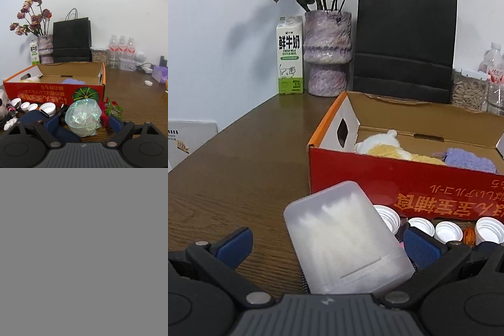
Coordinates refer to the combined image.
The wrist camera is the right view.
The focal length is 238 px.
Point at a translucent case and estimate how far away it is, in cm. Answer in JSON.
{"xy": [346, 240], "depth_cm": 14.6}
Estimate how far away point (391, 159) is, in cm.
20.4
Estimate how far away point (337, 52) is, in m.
0.567
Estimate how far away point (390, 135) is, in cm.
30.9
